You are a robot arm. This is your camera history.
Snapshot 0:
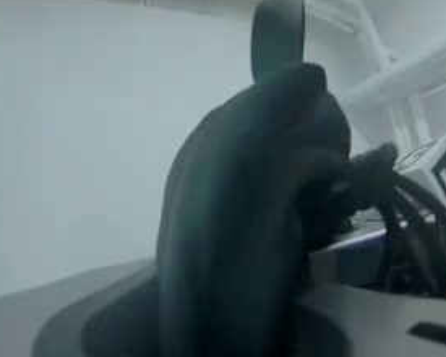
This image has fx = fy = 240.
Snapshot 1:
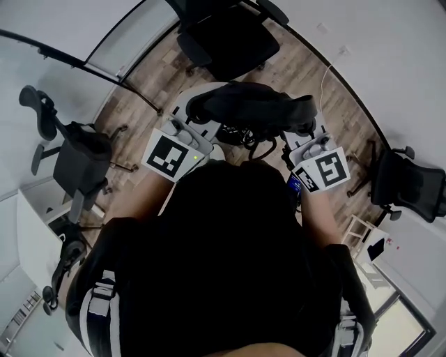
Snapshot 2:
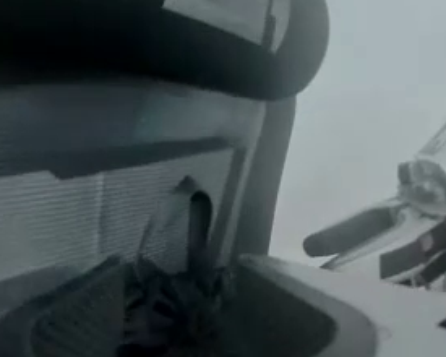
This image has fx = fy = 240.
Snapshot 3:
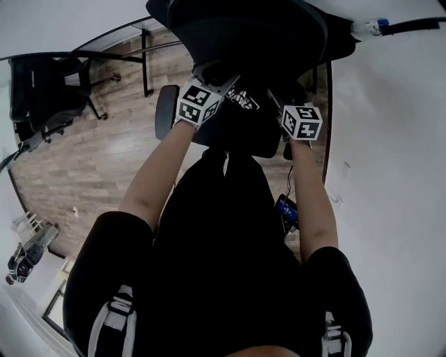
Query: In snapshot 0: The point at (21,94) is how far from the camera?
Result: 1.02 m
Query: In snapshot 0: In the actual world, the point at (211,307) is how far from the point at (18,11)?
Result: 1.93 m
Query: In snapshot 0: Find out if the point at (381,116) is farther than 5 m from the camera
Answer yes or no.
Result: no
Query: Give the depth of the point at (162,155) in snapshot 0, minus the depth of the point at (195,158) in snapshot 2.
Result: 1.05 m
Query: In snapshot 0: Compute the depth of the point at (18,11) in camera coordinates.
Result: 1.01 m
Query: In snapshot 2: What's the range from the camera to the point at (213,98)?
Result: 0.28 m
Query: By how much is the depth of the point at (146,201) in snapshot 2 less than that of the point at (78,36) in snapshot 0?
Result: 0.94 m
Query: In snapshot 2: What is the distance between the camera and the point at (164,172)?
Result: 0.25 m
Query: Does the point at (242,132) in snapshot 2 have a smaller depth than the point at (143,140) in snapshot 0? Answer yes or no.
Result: yes
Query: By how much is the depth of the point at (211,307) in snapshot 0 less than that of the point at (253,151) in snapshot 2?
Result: 0.27 m
